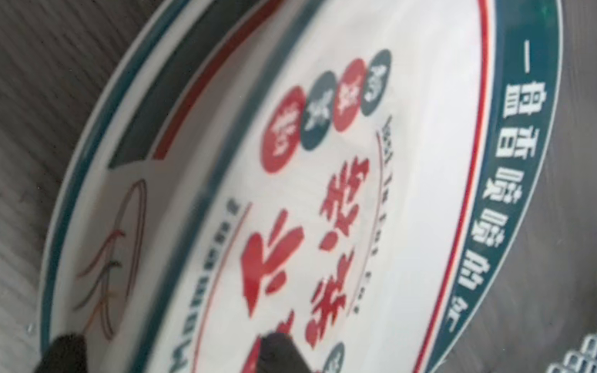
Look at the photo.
Along the viewing direction, how far away is the spot at pixel (578, 208)?
A. 10.9 inches
B. 7.7 inches
C. 15.6 inches
=> C
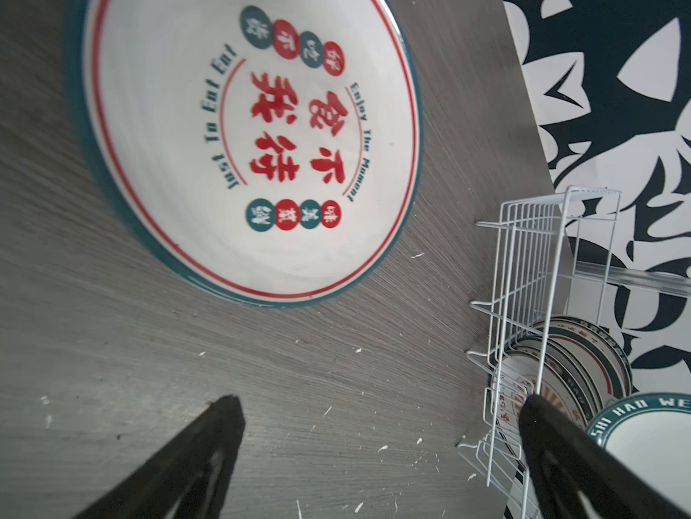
Along the viewing direction, how far away is the spot at pixel (328, 281)?
A. 7.8 inches
B. 13.0 inches
=> A
